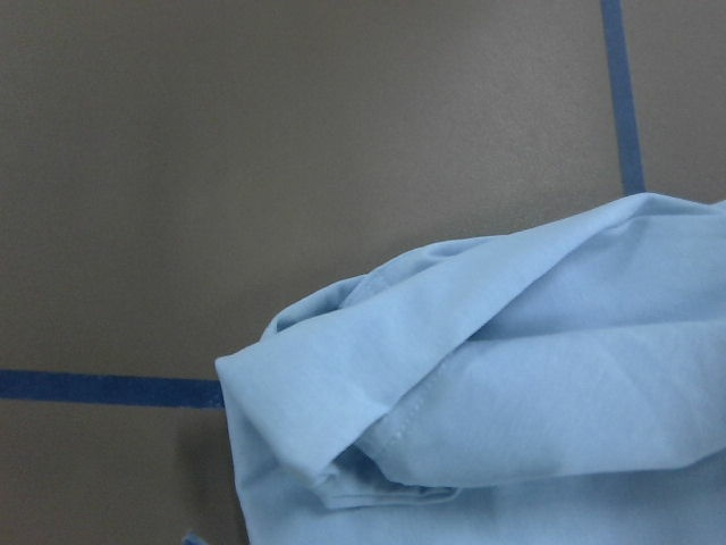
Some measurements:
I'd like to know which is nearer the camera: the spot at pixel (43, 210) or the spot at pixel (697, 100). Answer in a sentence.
The spot at pixel (43, 210) is nearer.
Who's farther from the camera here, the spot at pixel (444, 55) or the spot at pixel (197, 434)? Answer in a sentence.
That would be the spot at pixel (444, 55).
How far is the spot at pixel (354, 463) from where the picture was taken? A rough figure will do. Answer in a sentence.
Its depth is about 17 centimetres.
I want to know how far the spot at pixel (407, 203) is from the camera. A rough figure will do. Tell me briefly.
Roughly 22 centimetres from the viewpoint.
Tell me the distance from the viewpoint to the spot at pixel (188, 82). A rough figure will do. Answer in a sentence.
It's roughly 22 centimetres from the lens.
